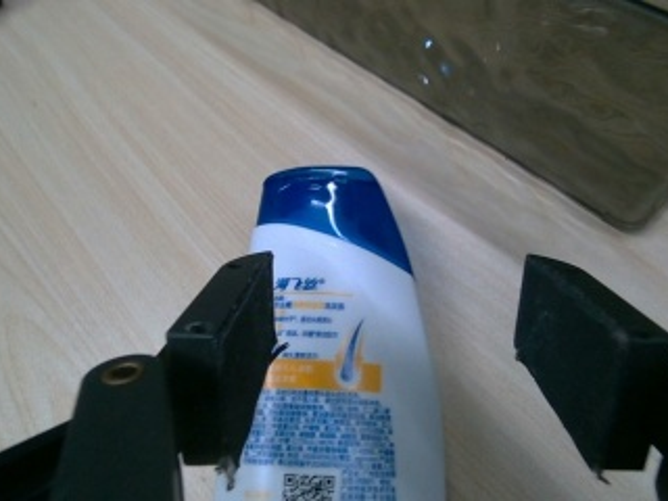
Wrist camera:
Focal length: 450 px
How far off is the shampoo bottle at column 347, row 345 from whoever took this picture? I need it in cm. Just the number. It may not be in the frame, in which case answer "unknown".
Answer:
12.0
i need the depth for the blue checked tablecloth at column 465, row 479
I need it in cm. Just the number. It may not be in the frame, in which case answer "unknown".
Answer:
unknown
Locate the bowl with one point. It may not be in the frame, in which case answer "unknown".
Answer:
unknown
